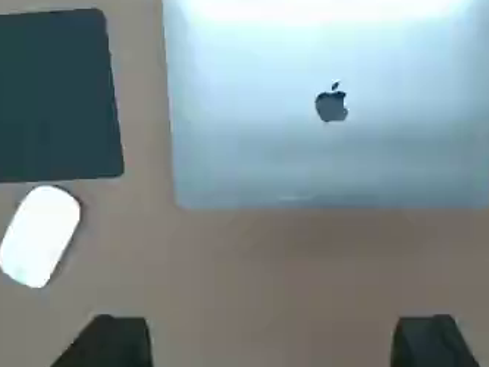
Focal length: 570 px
For a narrow frame that holds only half the photo, left or right, which half should go in so the closed silver laptop is excluded?
A. left
B. right
A.
Suppose you stand behind the camera facing the same way. Which shoulder, left or right, is the white mouse farther from?
A. right
B. left
A.
In a mirrored, selfie-style preview of this shot, which way from the closed silver laptop is the white mouse: left or right?
A. left
B. right
B.
